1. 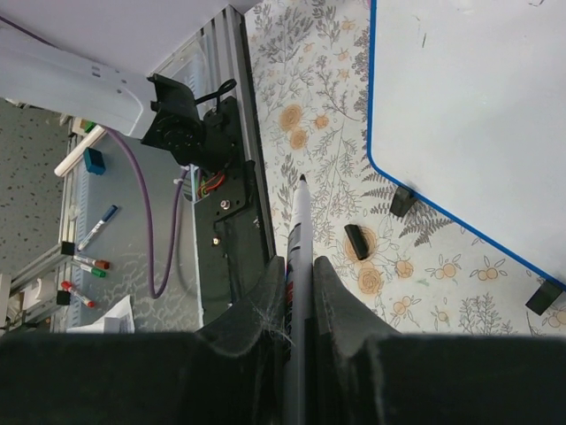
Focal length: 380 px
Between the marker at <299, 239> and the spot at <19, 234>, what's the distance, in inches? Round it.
Around 93in.
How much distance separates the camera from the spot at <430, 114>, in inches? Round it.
Around 12in.
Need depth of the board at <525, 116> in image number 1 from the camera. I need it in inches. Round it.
Around 9in.
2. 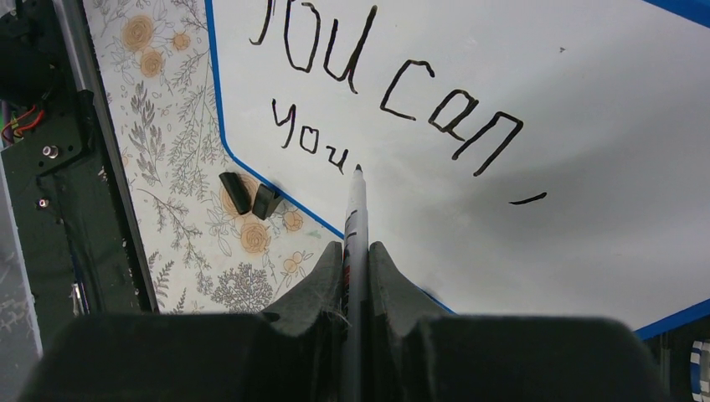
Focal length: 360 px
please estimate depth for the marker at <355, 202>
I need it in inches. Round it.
Around 6in.
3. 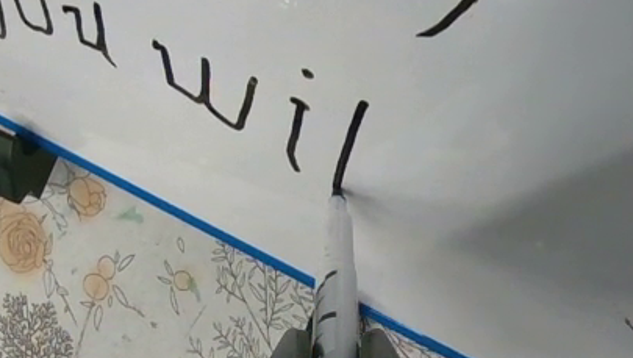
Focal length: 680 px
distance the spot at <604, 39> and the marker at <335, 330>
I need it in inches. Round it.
Around 3in.
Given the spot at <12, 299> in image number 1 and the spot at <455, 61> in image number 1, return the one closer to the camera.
The spot at <455, 61> in image number 1.
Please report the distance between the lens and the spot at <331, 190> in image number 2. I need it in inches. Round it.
Around 10in.
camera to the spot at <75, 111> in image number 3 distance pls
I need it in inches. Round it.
Around 9in.
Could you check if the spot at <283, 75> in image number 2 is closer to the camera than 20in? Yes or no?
Yes.
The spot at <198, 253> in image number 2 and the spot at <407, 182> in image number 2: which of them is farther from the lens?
The spot at <198, 253> in image number 2.
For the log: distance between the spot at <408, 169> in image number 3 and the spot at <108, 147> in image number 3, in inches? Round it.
Around 5in.
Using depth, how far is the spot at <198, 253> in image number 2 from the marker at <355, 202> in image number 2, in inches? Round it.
Around 9in.
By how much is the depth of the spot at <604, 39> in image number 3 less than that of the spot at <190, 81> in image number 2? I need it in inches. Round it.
9in.
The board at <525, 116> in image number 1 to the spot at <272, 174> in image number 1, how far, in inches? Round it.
Around 13in.
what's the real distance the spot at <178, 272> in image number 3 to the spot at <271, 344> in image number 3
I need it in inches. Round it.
Around 2in.
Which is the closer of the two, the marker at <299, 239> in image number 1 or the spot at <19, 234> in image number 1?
The marker at <299, 239> in image number 1.
